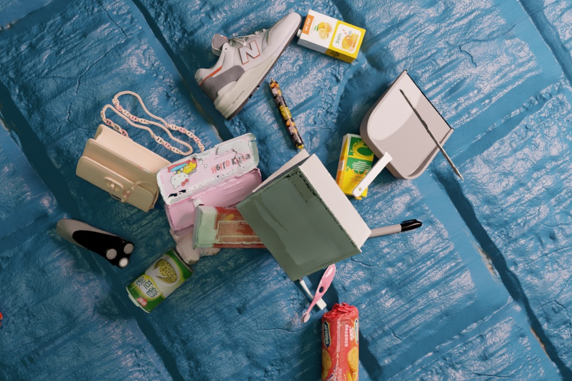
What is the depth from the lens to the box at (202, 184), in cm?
106.9
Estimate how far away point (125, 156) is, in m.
1.044
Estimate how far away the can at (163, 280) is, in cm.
110.5
